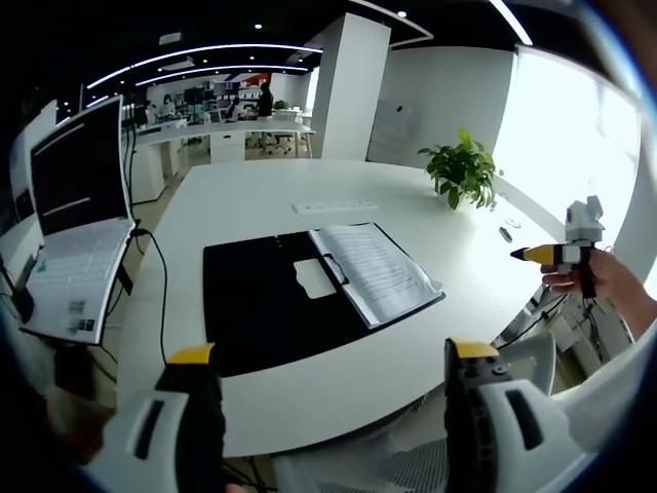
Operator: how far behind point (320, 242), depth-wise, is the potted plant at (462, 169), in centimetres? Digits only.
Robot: 24.5
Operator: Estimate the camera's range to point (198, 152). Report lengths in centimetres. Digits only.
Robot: 372.5
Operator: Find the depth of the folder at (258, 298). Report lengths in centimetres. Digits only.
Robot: 37.8
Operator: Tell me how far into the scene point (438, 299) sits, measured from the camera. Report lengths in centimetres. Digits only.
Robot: 43.7
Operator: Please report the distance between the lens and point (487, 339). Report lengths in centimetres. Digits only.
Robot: 34.9
